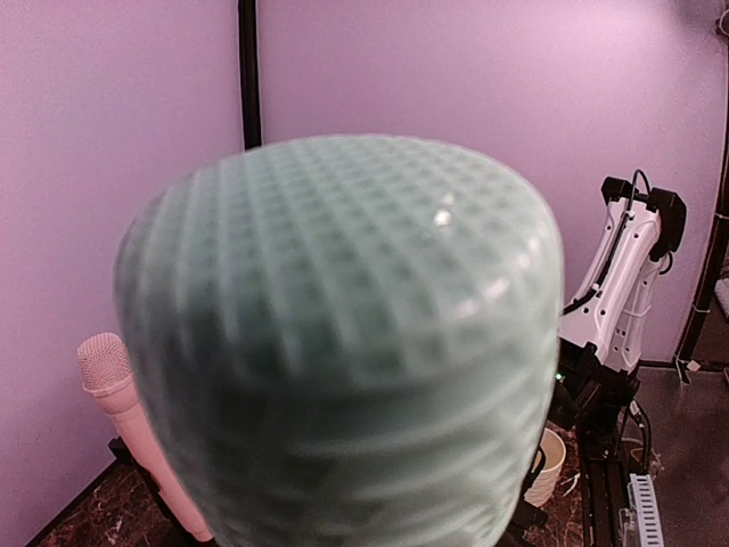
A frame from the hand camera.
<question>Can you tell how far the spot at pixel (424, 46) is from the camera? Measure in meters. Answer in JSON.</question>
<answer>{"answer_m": 0.657}</answer>
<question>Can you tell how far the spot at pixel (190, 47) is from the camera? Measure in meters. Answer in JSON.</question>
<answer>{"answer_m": 0.610}</answer>
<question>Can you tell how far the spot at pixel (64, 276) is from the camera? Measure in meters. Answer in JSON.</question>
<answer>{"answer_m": 0.453}</answer>
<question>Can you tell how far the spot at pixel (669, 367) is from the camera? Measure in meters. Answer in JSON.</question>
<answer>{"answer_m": 0.674}</answer>
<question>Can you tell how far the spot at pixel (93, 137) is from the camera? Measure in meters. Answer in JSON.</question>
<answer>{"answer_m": 0.465}</answer>
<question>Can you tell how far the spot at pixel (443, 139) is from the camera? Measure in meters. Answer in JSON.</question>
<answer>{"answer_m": 0.715}</answer>
